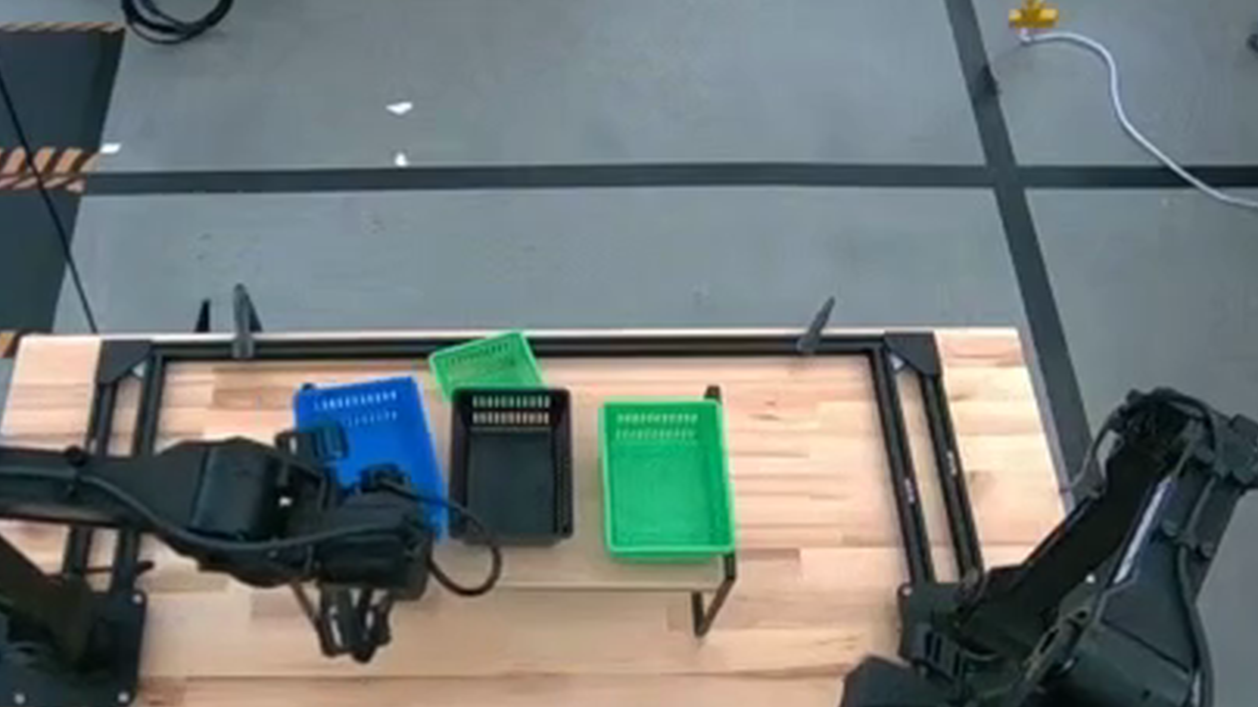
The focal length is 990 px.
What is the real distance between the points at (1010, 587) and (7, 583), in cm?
85.2
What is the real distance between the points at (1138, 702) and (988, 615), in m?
0.366
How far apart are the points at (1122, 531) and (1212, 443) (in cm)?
16.6
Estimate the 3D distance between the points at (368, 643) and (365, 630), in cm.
1.0
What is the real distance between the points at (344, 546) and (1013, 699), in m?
0.414
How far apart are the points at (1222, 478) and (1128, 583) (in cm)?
10.9
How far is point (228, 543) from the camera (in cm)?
60.0
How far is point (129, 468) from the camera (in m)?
0.618
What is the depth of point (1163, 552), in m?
0.587
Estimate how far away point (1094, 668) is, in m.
0.545
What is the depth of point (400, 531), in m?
0.634
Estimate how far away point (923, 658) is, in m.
0.716
